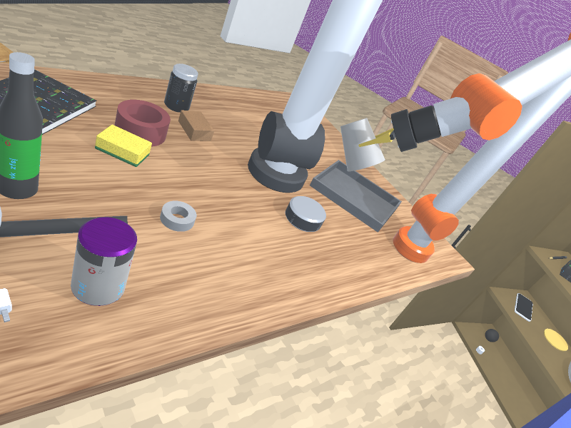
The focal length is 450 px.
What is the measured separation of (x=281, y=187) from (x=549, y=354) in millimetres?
1310

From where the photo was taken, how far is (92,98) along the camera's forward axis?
40.75 inches

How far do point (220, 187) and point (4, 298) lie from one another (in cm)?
47.3

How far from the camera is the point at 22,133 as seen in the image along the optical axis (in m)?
0.658

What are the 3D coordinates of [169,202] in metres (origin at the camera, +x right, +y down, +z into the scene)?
(-0.214, -0.020, 0.832)

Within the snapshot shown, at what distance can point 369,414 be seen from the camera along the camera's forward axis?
1490 mm

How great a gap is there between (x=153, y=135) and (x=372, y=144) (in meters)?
0.483

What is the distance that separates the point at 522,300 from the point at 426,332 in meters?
0.410

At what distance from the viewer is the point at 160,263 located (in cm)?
74.1

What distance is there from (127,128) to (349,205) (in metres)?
0.524

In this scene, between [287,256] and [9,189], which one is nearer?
[9,189]

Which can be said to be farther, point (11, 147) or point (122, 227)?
point (11, 147)

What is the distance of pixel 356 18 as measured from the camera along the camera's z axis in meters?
0.815

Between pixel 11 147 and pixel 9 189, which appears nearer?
pixel 11 147

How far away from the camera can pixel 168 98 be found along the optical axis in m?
1.111

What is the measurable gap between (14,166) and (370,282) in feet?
2.168

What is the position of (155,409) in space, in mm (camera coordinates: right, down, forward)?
(-357, 540, 1242)

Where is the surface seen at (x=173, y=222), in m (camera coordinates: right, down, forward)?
(-0.199, 0.015, 0.799)

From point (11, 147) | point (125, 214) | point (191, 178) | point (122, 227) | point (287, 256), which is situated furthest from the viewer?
point (191, 178)

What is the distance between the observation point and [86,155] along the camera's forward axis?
875mm

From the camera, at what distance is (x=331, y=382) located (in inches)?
60.21

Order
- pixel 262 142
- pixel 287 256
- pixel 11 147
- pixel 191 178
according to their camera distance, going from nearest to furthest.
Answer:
pixel 11 147 → pixel 287 256 → pixel 191 178 → pixel 262 142

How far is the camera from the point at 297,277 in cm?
83.8
